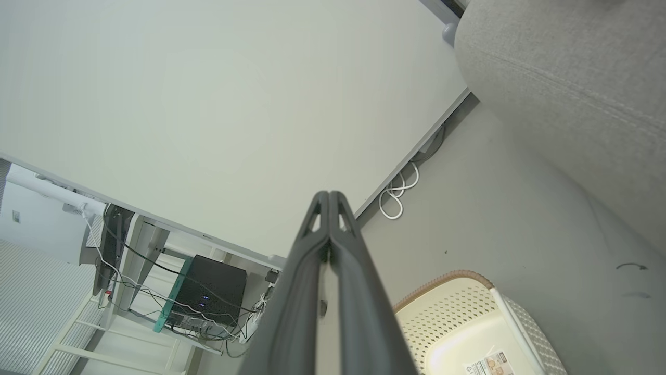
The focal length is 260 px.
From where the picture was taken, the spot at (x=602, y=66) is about 166 millimeters away.
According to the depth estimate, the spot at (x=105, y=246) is 914 millimeters from the camera.
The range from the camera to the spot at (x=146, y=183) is 796 millimeters.
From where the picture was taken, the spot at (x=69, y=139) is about 696 millimeters away.
